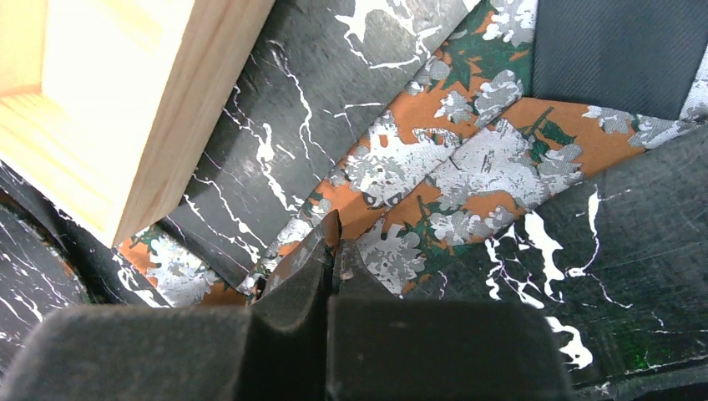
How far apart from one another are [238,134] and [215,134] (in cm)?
1.5

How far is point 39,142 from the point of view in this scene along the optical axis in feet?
0.665

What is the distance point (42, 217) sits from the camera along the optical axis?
0.297 metres

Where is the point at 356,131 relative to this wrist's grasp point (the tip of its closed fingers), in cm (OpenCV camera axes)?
(0.9, -5.1, 2.0)

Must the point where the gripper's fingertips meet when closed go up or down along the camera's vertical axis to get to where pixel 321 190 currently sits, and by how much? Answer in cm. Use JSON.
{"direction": "up", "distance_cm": 2.5}

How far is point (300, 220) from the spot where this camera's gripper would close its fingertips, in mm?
60

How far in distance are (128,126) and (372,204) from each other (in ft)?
0.496

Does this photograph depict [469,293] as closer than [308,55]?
No

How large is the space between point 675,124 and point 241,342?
160mm

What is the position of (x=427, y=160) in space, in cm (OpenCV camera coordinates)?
(3.3, -2.0, 16.5)

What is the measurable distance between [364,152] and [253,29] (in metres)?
0.073

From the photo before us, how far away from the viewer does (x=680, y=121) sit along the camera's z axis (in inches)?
4.96

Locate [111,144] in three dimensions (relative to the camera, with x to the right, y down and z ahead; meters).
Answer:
(-0.151, -0.037, 0.222)

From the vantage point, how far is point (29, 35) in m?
0.195

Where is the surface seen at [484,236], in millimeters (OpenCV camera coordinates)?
(61, 15, 170)

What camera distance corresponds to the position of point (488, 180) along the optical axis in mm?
158

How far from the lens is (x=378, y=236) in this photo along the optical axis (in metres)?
0.190

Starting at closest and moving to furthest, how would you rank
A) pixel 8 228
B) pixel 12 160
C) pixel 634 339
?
pixel 634 339 → pixel 12 160 → pixel 8 228

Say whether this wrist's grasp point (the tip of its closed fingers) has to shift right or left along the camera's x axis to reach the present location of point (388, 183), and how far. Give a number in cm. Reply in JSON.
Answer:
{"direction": "right", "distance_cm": 2.4}

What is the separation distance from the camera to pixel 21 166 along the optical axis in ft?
0.622

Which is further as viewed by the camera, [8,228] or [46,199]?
[8,228]

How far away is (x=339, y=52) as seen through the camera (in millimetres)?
156

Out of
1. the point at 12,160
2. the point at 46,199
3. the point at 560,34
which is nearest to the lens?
the point at 560,34

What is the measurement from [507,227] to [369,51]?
0.325 feet

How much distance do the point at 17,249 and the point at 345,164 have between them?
35.5cm

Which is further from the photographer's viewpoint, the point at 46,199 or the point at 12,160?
the point at 46,199

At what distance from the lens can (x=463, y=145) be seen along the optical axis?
0.155 m
